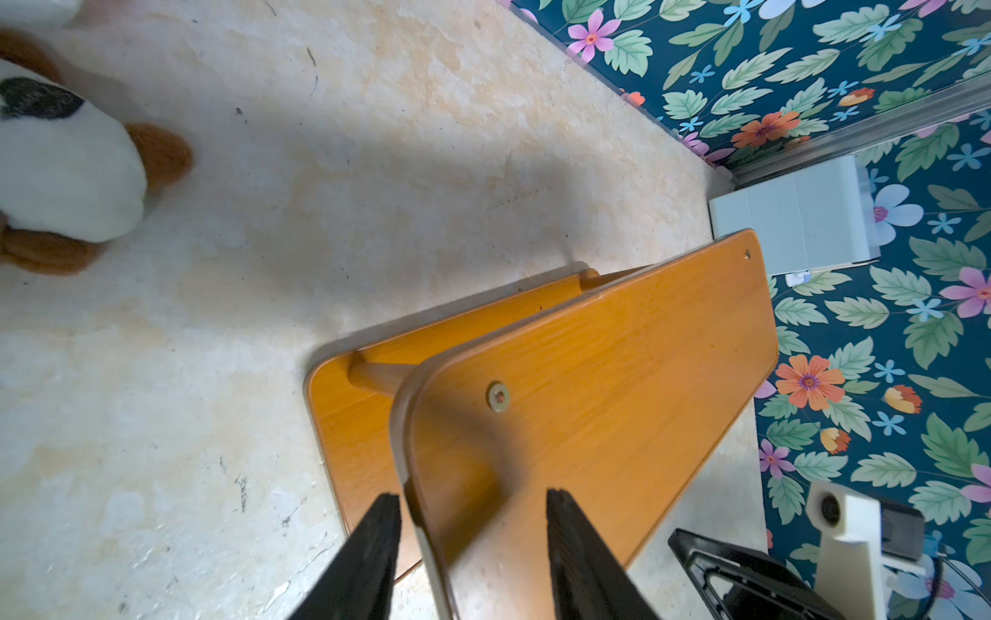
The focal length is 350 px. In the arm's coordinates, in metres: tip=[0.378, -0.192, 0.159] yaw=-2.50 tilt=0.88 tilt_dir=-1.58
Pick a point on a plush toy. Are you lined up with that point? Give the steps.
Plush toy: at (80, 164)
Spot straight below the gripper: (480, 507)
Offset right in the image ≈ -0.116 m
Offset up in the image ≈ 0.113 m
Image right, in the arm's axes = (cos(yaw), sin(yaw)) = (cos(-2.50), sin(-2.50)) = (-0.801, -0.598)
Image up, in the arm's axes = (-sin(yaw), cos(yaw)) = (0.598, -0.801)
Move = offset right × image right + offset up × image up = -0.116 × (-0.801, -0.598) + 0.113 × (0.598, -0.801) = (0.160, -0.021) m
Goal = tip + move = (0.378, -0.192) + (0.160, -0.021) = (0.538, -0.213) m
Distance to move = √(0.160² + (-0.021)²) = 0.161 m
Lined up (within 0.02 m)? 0.161 ≥ 0.02, so no
